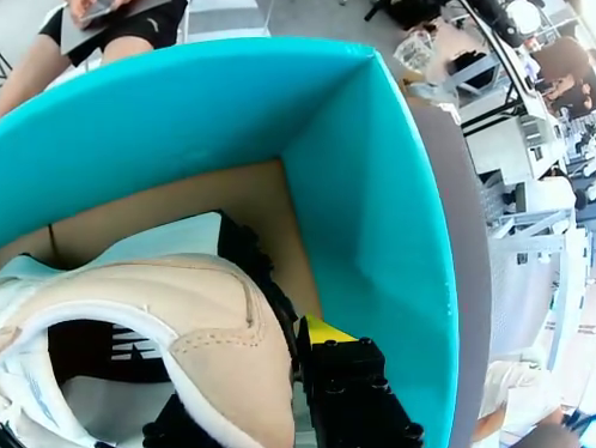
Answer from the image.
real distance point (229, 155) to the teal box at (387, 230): 0.111m
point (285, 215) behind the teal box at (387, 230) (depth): 0.093m
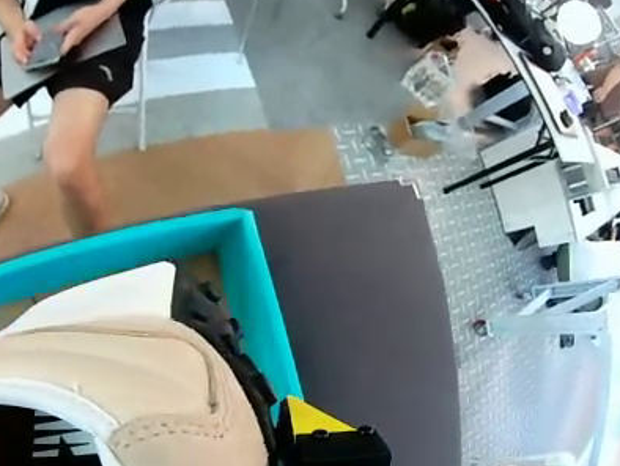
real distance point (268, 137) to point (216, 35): 0.619m
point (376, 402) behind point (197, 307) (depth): 0.286m
